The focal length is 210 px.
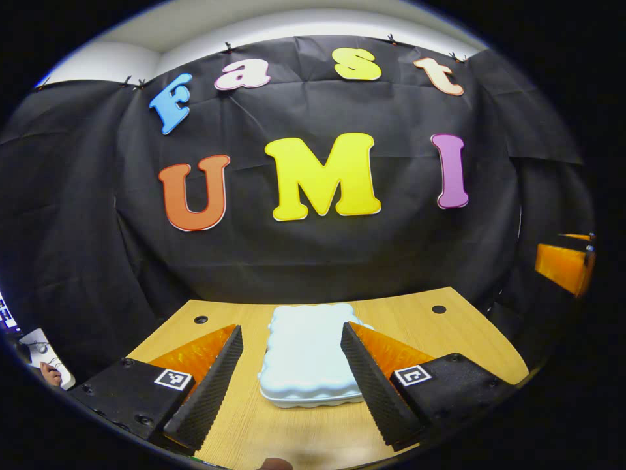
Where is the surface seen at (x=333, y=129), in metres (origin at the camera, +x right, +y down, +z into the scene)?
(0.070, -0.367, 0.567)

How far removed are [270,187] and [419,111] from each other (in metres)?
0.609

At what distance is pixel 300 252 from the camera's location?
647 millimetres

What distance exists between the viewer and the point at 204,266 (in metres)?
0.672

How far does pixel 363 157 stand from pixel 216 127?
1.678 feet

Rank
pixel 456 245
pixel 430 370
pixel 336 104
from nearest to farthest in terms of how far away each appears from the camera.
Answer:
pixel 430 370 < pixel 336 104 < pixel 456 245

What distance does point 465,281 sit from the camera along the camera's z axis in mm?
663

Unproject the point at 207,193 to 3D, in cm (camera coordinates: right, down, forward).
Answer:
(-35.4, -16.1, 62.6)

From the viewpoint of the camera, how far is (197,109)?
0.573m

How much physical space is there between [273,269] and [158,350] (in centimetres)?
48.5

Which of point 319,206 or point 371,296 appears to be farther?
point 371,296

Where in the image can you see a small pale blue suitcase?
(308, 353)

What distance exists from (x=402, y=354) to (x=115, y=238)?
38.87 inches

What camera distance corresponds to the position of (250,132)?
1.910 ft

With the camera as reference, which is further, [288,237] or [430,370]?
[288,237]

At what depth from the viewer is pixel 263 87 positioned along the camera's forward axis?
55.2cm

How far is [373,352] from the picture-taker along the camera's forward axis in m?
0.102

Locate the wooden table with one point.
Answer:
(463, 340)

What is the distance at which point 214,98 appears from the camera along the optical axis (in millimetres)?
562
